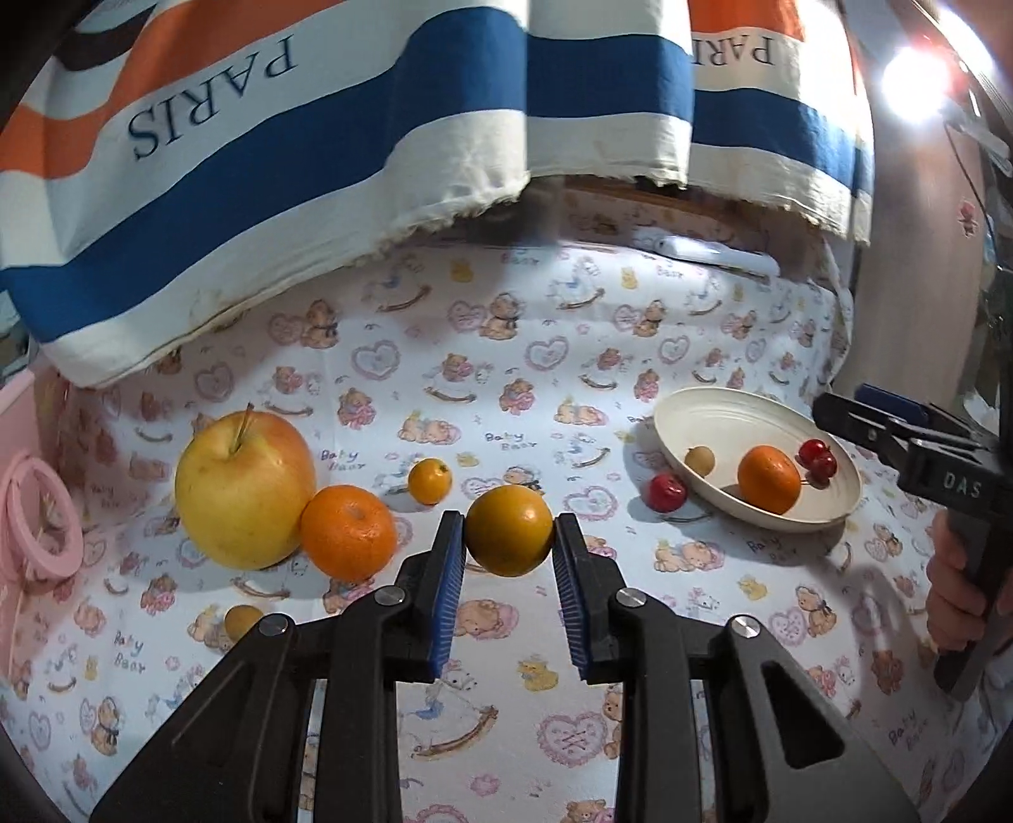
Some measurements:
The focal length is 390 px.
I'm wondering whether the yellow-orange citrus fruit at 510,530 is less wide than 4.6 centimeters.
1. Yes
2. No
1.
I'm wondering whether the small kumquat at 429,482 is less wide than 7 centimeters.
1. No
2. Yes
2.
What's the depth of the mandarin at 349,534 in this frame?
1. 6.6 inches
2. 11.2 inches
1.
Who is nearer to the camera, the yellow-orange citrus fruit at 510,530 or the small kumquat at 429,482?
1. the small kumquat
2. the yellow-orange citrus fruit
2.
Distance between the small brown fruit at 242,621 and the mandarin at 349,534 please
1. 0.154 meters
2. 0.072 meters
2.
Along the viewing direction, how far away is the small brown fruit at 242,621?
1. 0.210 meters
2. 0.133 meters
2.
